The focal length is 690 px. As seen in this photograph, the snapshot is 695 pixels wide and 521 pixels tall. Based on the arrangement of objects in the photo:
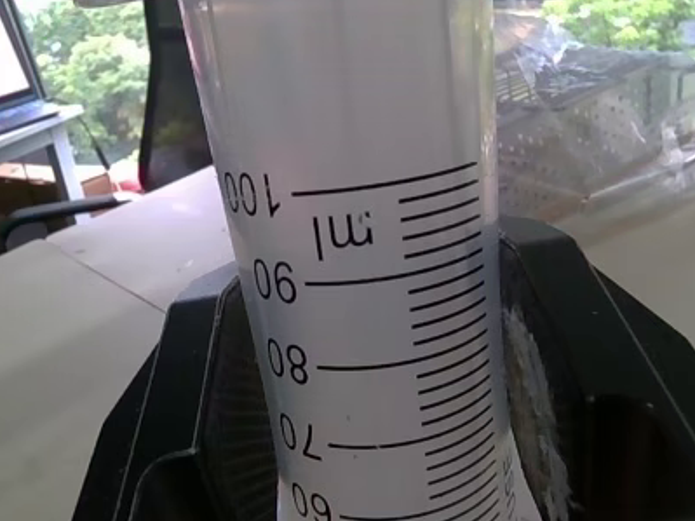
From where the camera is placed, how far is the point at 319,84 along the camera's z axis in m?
0.071

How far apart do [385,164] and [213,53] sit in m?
0.023

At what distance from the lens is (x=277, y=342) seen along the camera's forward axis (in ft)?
0.271

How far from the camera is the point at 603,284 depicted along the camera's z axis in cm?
7.6

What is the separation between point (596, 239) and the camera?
43.0 centimetres

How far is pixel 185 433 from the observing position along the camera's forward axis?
0.209ft

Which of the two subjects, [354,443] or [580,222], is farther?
[580,222]

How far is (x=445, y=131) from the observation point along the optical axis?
0.248 feet

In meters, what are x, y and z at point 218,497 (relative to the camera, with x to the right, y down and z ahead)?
(-0.012, 0.022, 0.064)

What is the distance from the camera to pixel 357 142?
0.073 m

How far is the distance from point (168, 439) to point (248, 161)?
3.1cm

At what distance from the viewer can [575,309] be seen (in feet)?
0.236

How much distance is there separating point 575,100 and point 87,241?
38.6 centimetres

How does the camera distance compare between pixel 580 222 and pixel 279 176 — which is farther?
pixel 580 222

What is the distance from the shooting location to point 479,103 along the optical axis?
0.258ft

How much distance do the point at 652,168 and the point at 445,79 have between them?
41.5 centimetres

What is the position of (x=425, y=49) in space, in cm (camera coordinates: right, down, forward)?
(0.8, -2.2, 7.3)

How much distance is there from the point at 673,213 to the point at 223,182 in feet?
1.417

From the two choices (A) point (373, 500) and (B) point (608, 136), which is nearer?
(A) point (373, 500)

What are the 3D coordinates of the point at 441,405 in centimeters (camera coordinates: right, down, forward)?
(1.1, 1.7, 8.4)

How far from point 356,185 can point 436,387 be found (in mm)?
27
